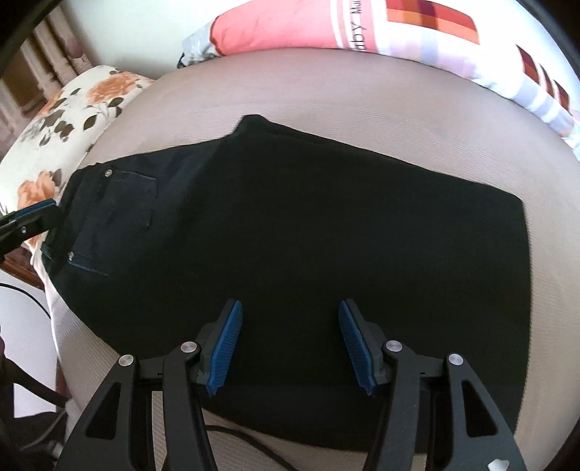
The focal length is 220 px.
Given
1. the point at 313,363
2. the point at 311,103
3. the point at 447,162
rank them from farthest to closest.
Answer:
the point at 311,103 > the point at 447,162 > the point at 313,363

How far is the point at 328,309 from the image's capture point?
12.6 cm

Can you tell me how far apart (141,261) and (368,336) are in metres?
0.179

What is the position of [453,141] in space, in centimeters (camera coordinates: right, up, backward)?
(17.4, 11.0, -16.9)

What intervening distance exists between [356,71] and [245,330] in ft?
1.189

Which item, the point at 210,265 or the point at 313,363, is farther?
the point at 210,265

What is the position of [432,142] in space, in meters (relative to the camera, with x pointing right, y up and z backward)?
(0.144, 0.104, -0.172)

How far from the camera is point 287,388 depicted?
10.8cm

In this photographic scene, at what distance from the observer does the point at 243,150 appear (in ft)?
0.599

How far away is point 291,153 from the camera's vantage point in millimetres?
174

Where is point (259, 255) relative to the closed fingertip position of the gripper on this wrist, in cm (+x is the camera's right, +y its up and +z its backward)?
(-2.0, 3.1, -1.7)

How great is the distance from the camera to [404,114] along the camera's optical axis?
19.4cm

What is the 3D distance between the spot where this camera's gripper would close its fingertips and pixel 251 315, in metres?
0.024

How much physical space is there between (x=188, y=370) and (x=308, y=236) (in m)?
0.108

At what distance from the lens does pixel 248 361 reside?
0.118 metres

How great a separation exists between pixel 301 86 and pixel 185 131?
0.548 ft

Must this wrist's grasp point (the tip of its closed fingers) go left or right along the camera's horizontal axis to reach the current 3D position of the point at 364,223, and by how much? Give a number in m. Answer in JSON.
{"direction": "right", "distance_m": 0.050}

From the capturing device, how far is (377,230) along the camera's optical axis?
141 millimetres

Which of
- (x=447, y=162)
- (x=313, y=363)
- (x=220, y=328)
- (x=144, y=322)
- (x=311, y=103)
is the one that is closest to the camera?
(x=220, y=328)

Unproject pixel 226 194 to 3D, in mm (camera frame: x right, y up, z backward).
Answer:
(-50, 42, -171)

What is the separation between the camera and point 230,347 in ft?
0.304

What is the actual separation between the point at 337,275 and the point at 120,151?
408 mm

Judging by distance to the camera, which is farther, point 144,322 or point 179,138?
point 179,138

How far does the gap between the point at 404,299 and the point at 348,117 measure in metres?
0.186

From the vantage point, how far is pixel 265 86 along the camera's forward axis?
0.262m

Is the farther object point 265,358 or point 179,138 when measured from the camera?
point 179,138

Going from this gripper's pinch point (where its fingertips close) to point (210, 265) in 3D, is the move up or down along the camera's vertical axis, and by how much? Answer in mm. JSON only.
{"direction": "up", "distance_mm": 23}
